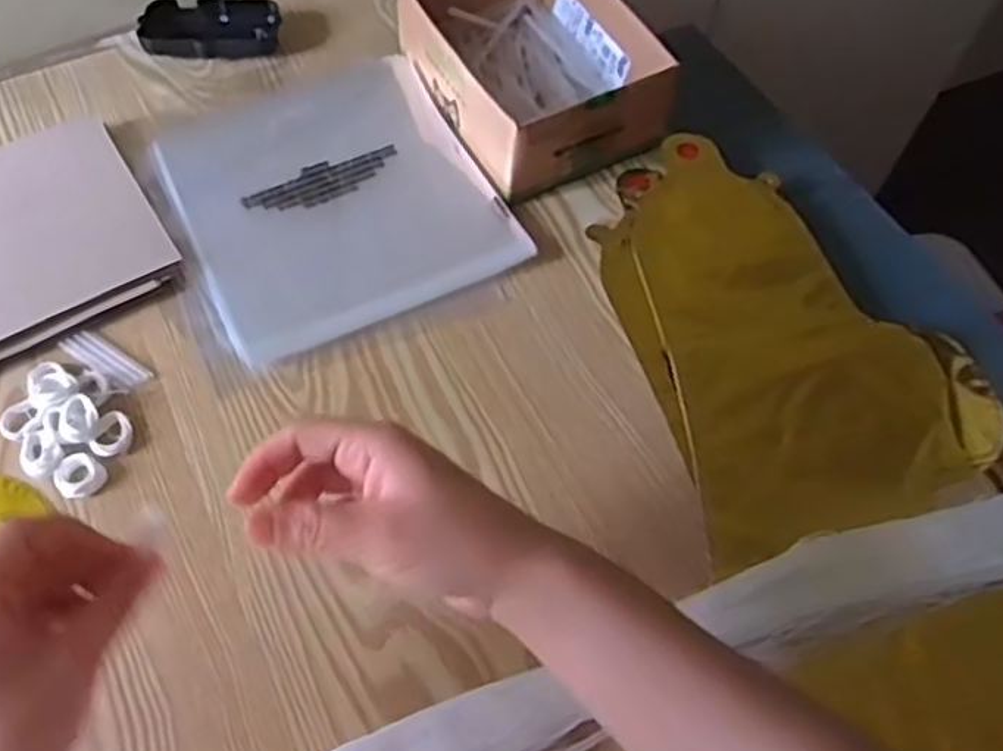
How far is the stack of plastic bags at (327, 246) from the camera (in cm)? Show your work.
Endpoints: (207, 290), (488, 178)
Real span ≈ 21.2 cm
Span in pixels = √((488 − 207)² + (290 − 178)²) = 302 px
Focal length ≈ 870 px
Distance = focal length × real span ÷ span in pixels = 870 × 21.2 ÷ 302 = 61.1 cm
